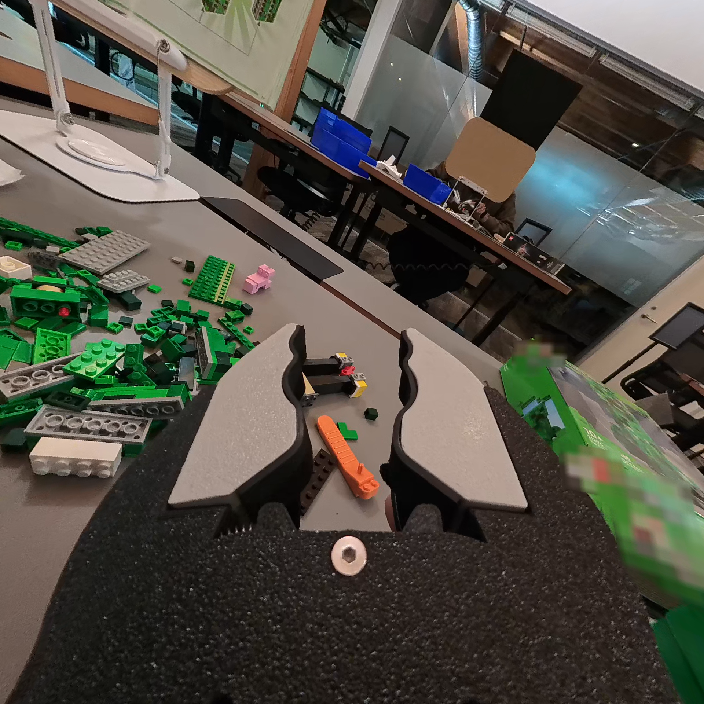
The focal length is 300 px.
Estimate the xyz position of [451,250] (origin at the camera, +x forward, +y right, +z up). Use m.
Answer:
(1.631, 0.548, 0.558)

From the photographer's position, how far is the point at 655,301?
299.8 centimetres

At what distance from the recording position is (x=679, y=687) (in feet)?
0.56

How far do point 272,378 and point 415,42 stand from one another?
4.41 metres

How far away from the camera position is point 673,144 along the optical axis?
262.1 centimetres

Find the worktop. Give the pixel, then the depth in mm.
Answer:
(236, 236), 447 mm

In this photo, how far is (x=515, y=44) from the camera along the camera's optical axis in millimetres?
2897

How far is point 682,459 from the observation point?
0.38 metres

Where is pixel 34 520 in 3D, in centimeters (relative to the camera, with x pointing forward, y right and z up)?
(13.1, -14.1, -7.5)

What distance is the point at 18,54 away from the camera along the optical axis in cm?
46.1

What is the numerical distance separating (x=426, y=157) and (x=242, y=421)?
406.0 centimetres

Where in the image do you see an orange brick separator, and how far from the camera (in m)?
(344, 457), 0.227 m

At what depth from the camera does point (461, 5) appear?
113.16 inches

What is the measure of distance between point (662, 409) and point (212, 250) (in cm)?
276.9

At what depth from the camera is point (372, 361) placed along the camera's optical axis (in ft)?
1.18

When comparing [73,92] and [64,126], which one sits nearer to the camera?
[64,126]

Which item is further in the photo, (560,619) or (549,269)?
(549,269)

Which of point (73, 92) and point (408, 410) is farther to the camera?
point (73, 92)
